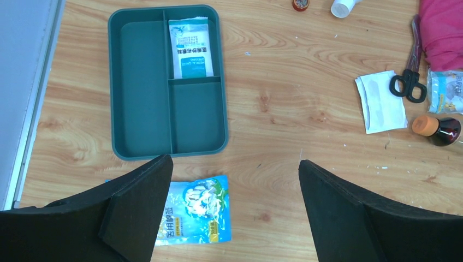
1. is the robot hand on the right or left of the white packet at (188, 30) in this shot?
right
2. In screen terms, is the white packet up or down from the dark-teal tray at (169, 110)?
up
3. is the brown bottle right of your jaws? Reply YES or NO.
YES
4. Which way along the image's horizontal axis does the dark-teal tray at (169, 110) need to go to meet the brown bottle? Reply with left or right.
right
